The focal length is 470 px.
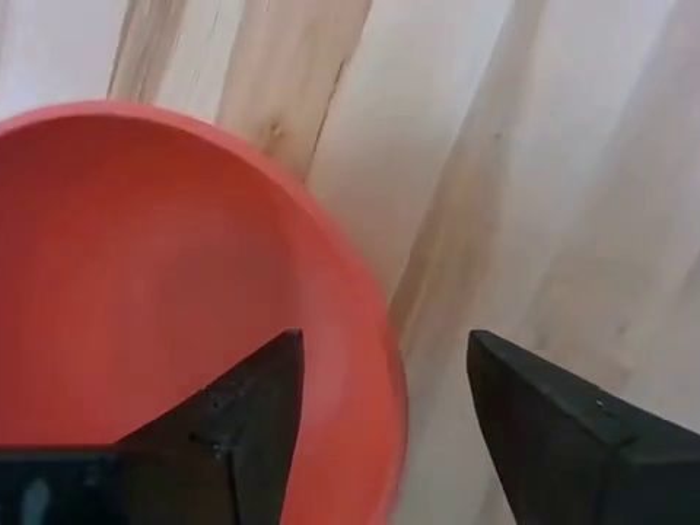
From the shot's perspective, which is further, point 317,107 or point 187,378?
point 187,378

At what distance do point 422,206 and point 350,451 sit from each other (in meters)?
0.088

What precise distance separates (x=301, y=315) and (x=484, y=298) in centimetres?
7.0

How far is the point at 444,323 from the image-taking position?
0.181m

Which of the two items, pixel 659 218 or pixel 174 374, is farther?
pixel 174 374

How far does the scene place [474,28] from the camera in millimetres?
158

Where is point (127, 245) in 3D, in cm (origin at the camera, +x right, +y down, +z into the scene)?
(-8.4, -0.6, 17.7)

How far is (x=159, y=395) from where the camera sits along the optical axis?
0.191 m

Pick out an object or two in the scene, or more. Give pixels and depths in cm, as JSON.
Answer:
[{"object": "pale plank bench", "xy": [573, 188], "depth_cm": 16.4}, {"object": "small round red plastic bowl", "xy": [121, 292], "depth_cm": 18.3}]

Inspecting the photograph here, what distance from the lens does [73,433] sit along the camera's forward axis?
167mm

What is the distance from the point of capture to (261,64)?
169 millimetres

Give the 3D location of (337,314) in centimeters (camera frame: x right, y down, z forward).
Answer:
(-0.5, 1.9, 17.4)

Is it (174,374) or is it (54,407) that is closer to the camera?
(54,407)

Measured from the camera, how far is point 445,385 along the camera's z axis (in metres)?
0.186

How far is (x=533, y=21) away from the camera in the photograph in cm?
15.5

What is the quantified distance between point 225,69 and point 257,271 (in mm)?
75

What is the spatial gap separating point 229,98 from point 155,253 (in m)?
0.065

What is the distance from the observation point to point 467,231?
17.2cm
